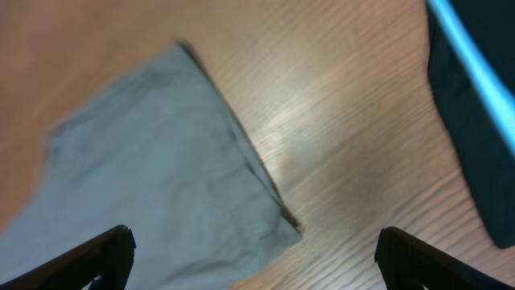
Project the fingertip-to-grey fabric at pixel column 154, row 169 vector onto the approach axis: how long is it? Give it in mm.

230 millimetres

How far back from the lens is the black garment at pixel column 487, row 160? Give it in mm.

261 millimetres

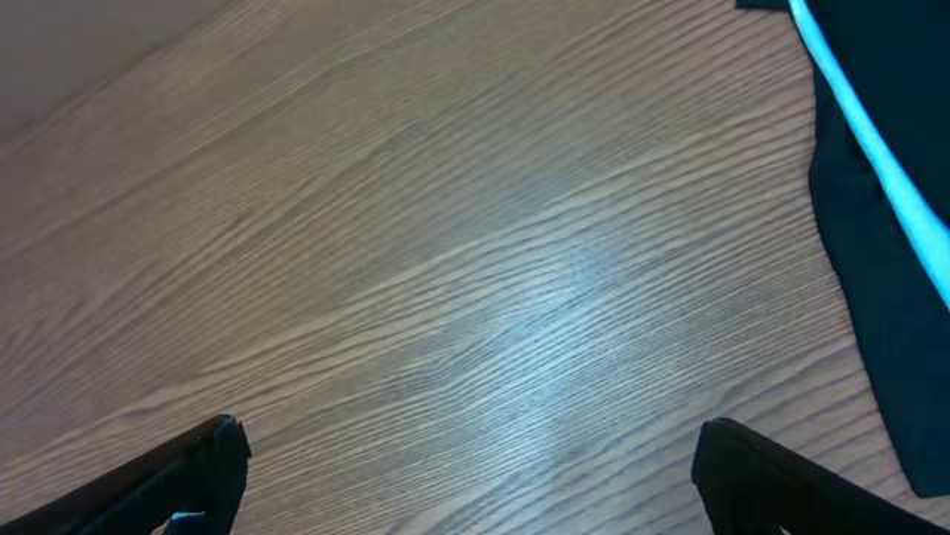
Project the fingertip-to-black garment at pixel column 888, row 43 vector onto the approach axis: how long is it? Give it in mm.

273 millimetres

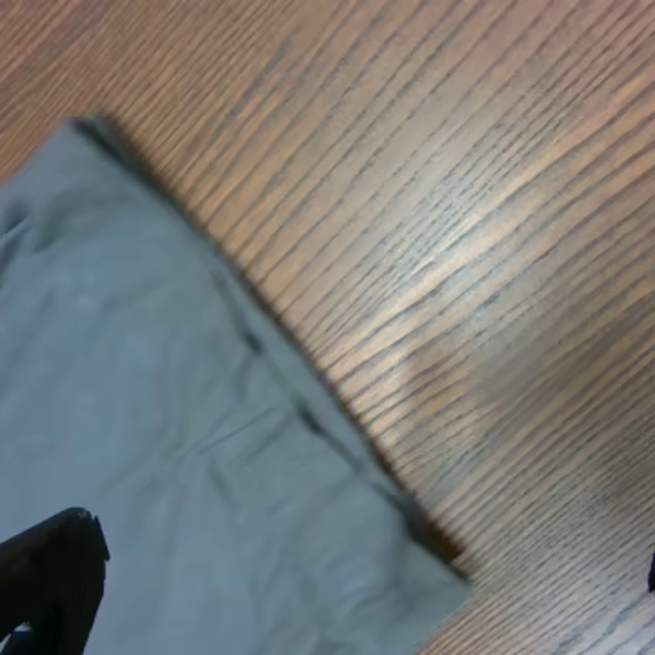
Project the fingertip-to-grey fabric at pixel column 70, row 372 vector onto the approach axis: how long is it? Give it in mm.

194 millimetres

